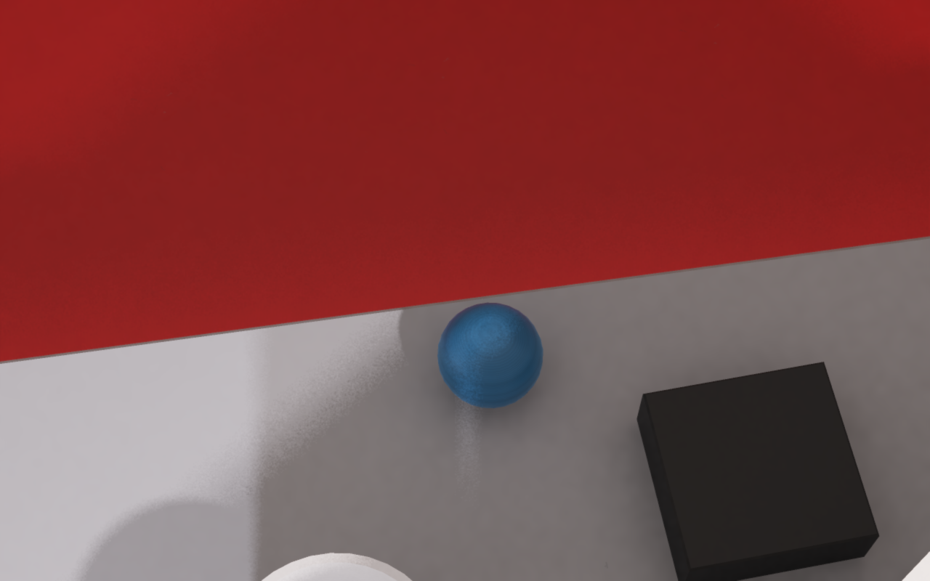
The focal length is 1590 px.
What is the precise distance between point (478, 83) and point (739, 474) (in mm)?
891

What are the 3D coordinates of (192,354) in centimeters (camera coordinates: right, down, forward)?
(-10.6, 2.5, 62.2)

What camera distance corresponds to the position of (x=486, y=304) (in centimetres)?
59.4

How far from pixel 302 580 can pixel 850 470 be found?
0.20 meters

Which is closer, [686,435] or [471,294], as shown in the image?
[686,435]

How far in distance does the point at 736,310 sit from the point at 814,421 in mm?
67

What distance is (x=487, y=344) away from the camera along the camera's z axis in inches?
22.84

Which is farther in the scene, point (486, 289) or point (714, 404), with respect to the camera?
point (486, 289)

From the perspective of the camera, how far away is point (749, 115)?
140.5 centimetres

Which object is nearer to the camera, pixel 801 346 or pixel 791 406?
pixel 791 406

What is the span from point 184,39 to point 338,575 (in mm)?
1008

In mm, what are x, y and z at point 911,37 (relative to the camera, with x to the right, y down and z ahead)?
(404, -229, 1442)

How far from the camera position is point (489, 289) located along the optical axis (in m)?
1.33

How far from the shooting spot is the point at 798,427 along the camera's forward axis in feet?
1.90

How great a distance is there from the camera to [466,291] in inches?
52.27

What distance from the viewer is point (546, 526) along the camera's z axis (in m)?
0.59

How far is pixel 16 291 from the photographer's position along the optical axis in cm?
132.9

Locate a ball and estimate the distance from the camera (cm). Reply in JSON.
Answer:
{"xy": [490, 355], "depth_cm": 57.9}
